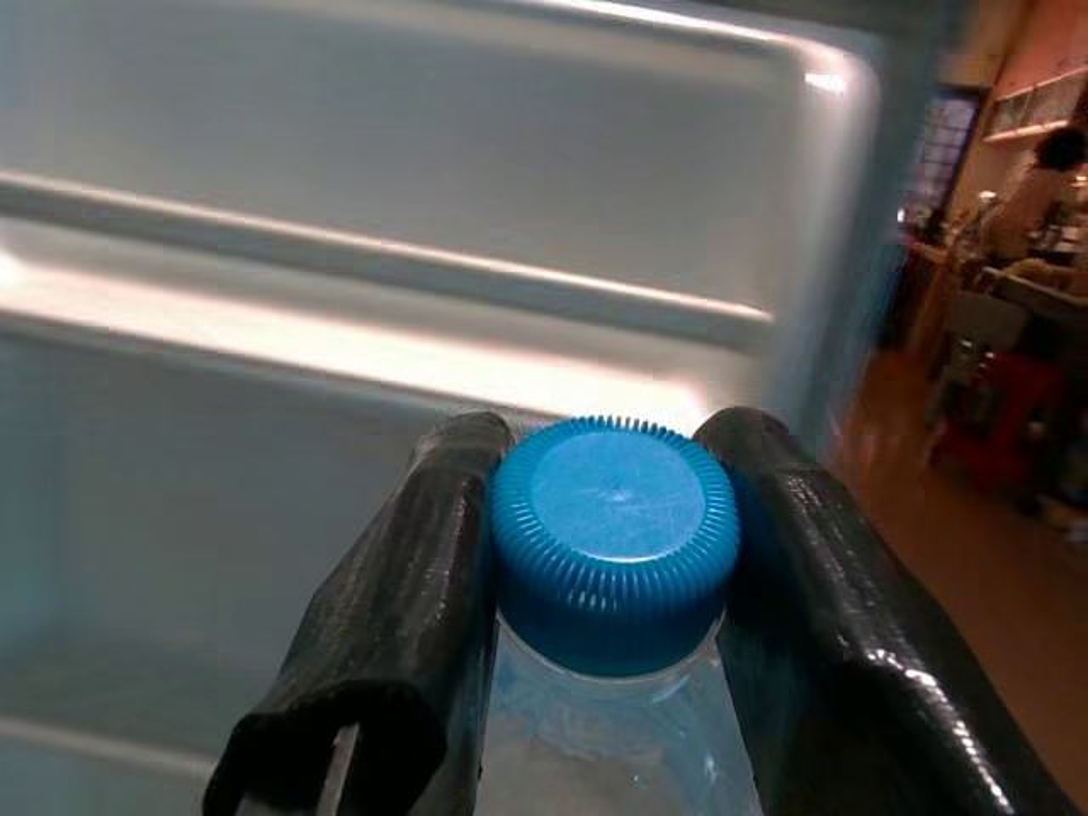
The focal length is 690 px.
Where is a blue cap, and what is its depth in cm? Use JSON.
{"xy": [614, 514], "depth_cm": 7.5}
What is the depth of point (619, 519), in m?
0.07
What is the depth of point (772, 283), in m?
0.25
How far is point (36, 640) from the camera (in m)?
0.33
